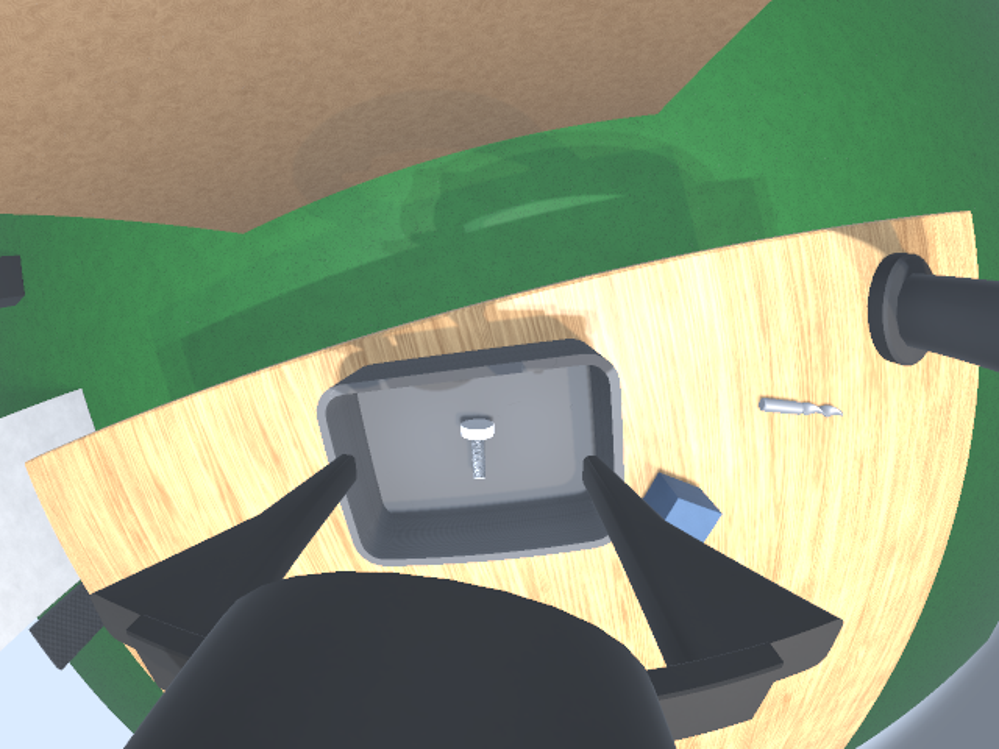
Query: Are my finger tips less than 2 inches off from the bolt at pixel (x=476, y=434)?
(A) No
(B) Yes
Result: (A) No
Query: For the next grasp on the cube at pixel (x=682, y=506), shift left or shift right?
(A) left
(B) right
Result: (B) right
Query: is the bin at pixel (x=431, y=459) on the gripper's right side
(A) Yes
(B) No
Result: (B) No
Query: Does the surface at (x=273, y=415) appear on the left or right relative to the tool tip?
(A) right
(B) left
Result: (B) left
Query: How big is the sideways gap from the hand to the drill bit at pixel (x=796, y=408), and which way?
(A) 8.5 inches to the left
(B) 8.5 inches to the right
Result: (B) 8.5 inches to the right
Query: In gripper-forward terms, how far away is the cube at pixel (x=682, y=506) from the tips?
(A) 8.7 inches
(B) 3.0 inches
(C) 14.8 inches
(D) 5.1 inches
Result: (B) 3.0 inches
